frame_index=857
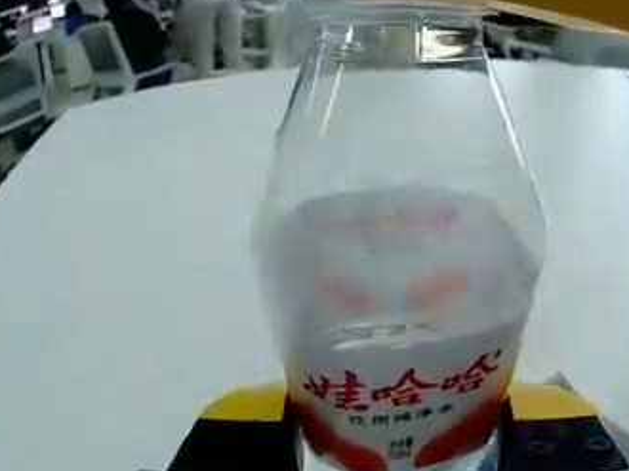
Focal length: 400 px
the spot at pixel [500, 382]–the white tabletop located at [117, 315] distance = 278 mm.
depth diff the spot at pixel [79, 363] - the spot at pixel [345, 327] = 169 mm.
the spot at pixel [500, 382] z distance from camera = 79 mm.
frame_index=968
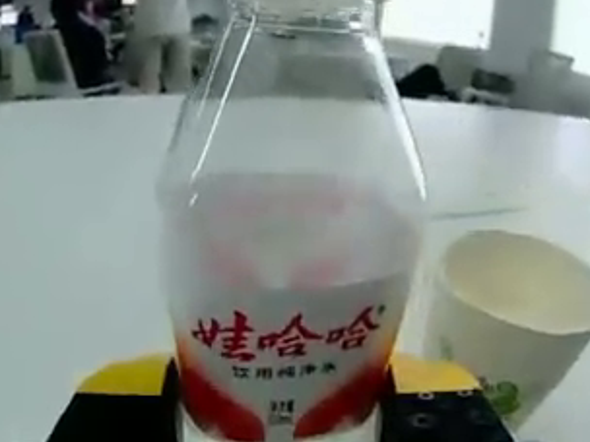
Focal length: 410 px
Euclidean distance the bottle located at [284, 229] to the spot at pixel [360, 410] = 54 mm.
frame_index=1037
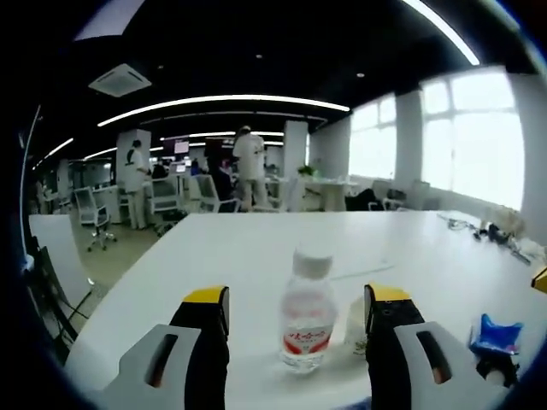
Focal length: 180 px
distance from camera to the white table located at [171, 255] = 430 mm.
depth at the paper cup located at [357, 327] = 170 mm.
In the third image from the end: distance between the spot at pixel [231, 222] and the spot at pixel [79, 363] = 189 mm.
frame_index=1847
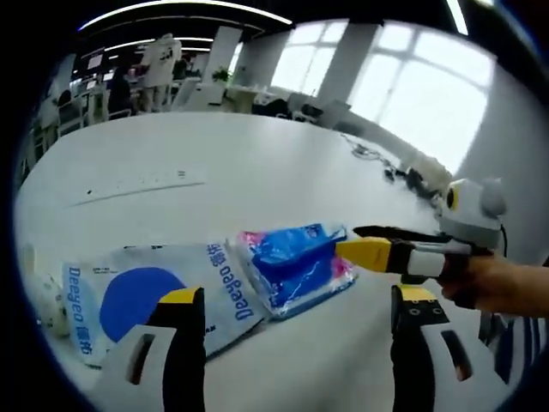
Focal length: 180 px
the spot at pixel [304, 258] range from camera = 198 mm.
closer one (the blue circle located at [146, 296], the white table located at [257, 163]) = The blue circle.
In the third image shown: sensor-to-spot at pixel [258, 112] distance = 4610 mm.
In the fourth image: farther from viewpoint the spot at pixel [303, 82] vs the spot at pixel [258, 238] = The spot at pixel [303, 82].
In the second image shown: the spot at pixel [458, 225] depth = 354 mm.
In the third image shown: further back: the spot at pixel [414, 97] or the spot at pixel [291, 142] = The spot at pixel [291, 142].
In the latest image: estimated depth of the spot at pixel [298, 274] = 194 mm.
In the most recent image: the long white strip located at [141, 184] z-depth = 227 mm.
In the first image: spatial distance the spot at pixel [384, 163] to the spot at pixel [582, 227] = 361 mm.
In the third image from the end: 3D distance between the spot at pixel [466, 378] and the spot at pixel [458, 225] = 284 mm.
